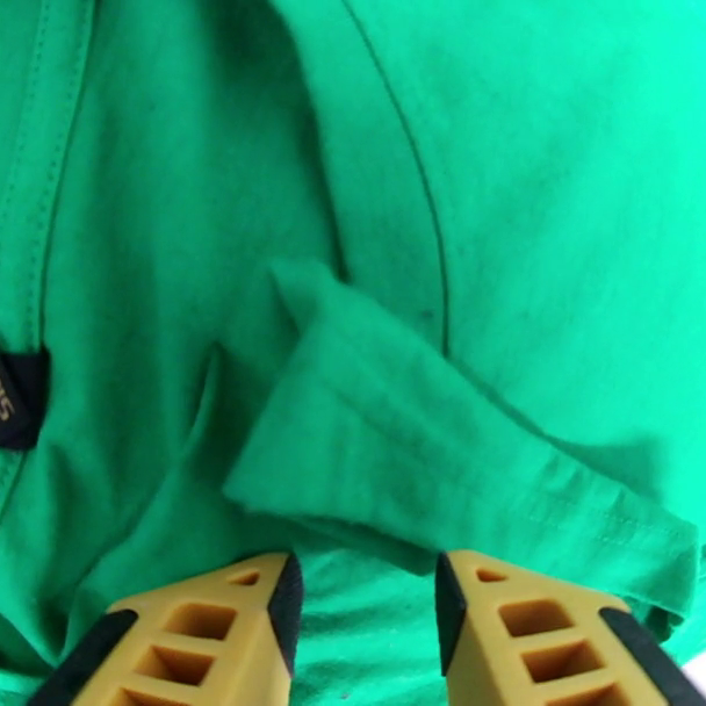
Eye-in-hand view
Q: In standard image pixel coordinates, would the check x(the folded-over sleeve near <393, 442>) < x(the dark size tag near <7, 393>) pass?
A: no
Q: If I drag the dark size tag near <7, 393> straight away from the folded-over sleeve near <393, 442>, which way does it move in the image, left or right?
A: left
